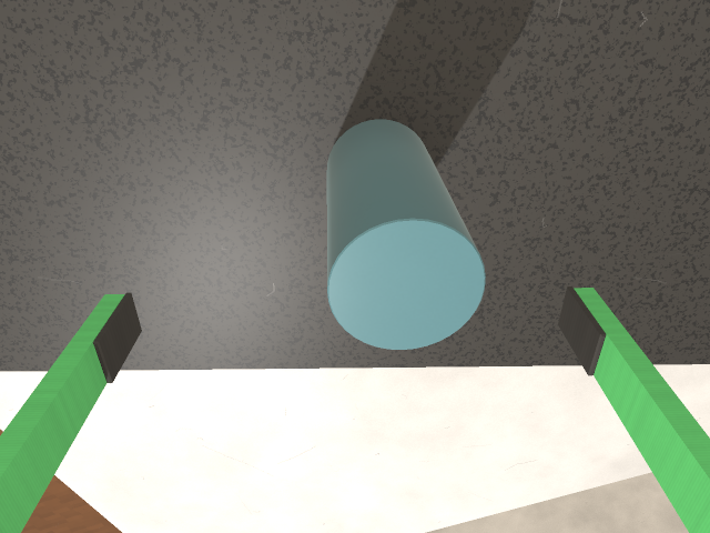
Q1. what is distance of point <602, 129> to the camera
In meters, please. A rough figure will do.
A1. 0.21 m.

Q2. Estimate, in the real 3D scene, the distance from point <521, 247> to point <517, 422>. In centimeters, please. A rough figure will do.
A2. 12 cm.

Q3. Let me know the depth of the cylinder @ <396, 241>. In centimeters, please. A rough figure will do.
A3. 13 cm.

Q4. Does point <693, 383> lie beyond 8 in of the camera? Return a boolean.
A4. True

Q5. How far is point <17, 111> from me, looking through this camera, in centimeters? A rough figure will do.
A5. 19 cm.

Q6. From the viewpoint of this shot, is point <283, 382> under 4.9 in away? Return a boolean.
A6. False

